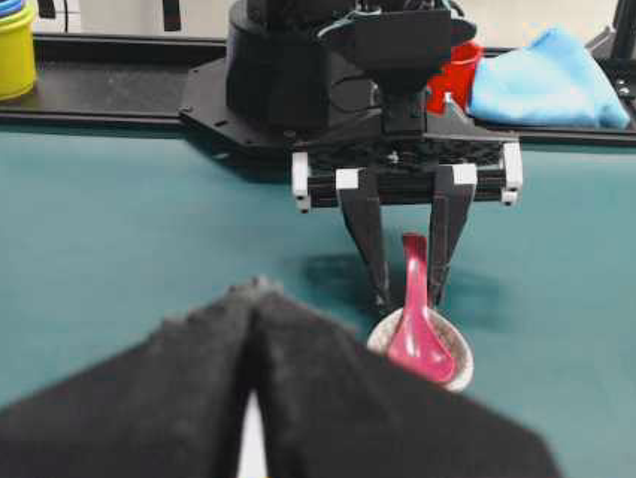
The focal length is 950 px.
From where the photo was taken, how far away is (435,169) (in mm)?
576

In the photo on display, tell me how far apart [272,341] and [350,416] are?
0.071ft

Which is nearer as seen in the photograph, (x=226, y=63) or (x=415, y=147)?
(x=415, y=147)

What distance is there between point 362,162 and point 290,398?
0.516 metres

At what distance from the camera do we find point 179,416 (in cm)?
7.4

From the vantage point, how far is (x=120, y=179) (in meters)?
0.725

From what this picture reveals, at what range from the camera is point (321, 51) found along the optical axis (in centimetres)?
73.1

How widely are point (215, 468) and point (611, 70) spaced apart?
0.939 metres

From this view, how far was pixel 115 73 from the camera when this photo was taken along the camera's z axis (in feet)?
2.884

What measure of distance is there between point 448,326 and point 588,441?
0.327 ft

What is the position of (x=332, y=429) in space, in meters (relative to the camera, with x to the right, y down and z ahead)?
(0.001, 0.014, 0.070)

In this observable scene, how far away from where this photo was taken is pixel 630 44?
96.9cm

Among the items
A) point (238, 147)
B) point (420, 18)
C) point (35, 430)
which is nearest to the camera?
point (35, 430)

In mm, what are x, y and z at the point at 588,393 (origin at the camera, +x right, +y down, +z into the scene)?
(157, 90, 561)

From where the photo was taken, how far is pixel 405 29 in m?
0.537

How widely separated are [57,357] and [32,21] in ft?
1.277

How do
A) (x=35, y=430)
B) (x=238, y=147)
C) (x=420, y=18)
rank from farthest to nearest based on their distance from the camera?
(x=238, y=147) > (x=420, y=18) > (x=35, y=430)

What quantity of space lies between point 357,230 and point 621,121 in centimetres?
36.8

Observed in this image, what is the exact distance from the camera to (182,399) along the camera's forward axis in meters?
0.077

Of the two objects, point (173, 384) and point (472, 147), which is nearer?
point (173, 384)

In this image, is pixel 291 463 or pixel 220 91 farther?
pixel 220 91

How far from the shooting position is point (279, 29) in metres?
0.726

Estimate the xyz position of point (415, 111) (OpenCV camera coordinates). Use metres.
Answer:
(0.059, -0.077, 0.588)
